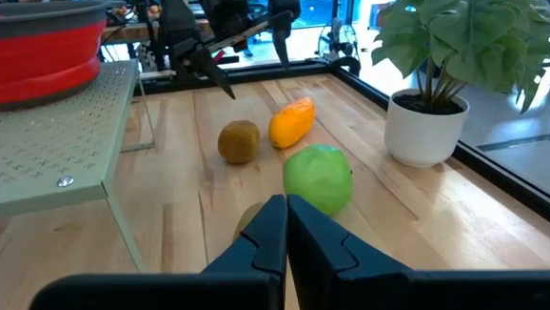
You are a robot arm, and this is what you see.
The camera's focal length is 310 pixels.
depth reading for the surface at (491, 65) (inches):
11.2
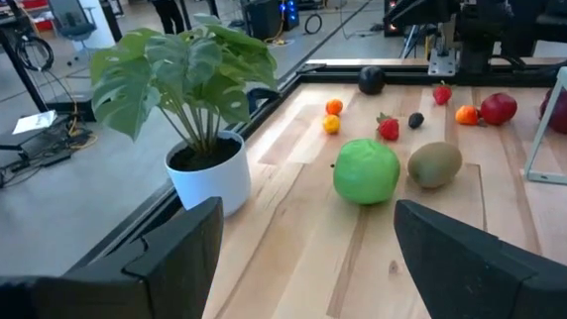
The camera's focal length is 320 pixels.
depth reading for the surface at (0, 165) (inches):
96.6
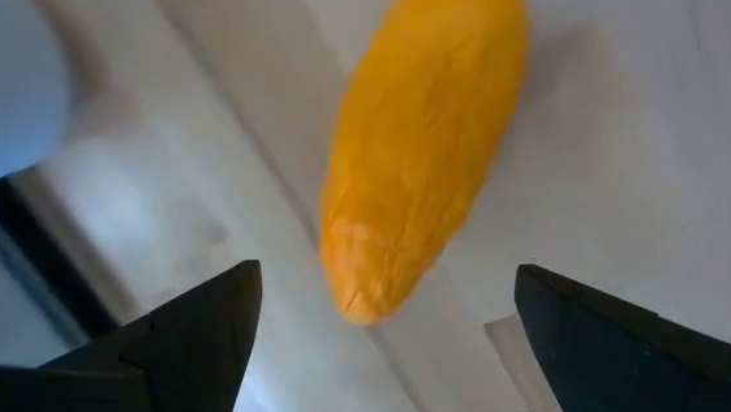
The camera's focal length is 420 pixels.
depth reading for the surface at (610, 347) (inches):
3.0
